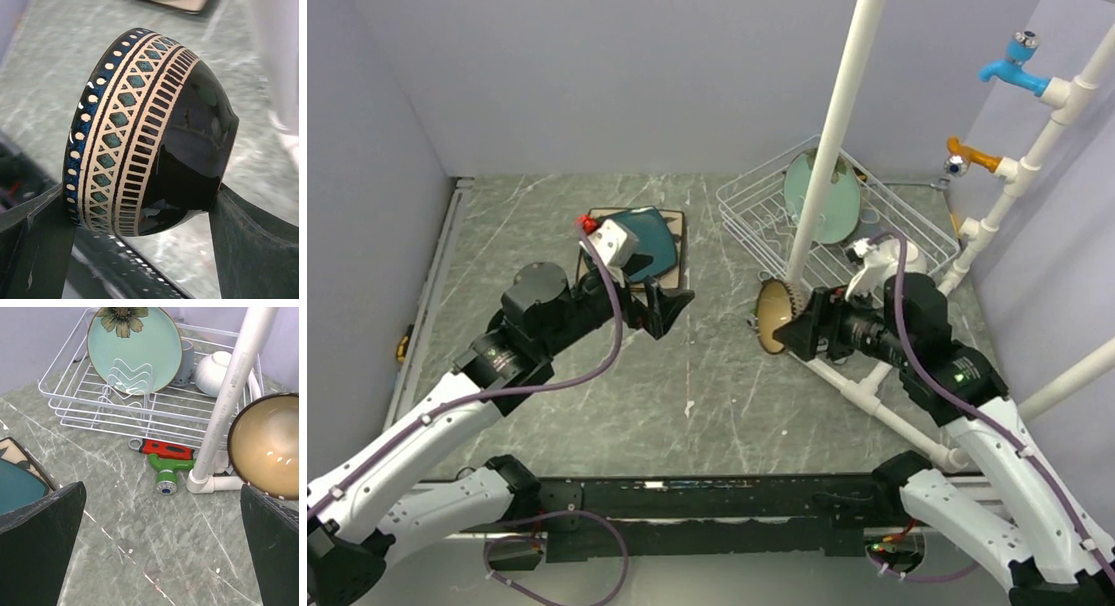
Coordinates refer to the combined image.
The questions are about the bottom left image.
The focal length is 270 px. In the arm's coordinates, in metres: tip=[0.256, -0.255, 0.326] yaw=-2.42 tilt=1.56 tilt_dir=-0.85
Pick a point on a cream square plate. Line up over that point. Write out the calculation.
Cream square plate: pixel (19, 453)
Going straight down, the gripper lands at: (142, 602)
Error right in the picture ≈ -0.244 m
Error up in the picture ≈ 0.225 m
Picture right, in the arm's axes = (cos(yaw), sin(yaw)) = (cos(-2.42), sin(-2.42)) = (-0.751, -0.661)
Picture up, in the arm's axes = (-sin(yaw), cos(yaw)) = (0.661, -0.751)
Move = error right × picture right + error up × picture up = -0.244 × (-0.751, -0.661) + 0.225 × (0.661, -0.751) = (0.332, -0.008) m
Goal = tip + move = (0.256, -0.255) + (0.332, -0.008) = (0.588, -0.263) m
Length of the move = √(0.332² + (-0.008)²) = 0.332 m
Lined up before moving (within 0.02 m)? 0.332 ≥ 0.02, so no
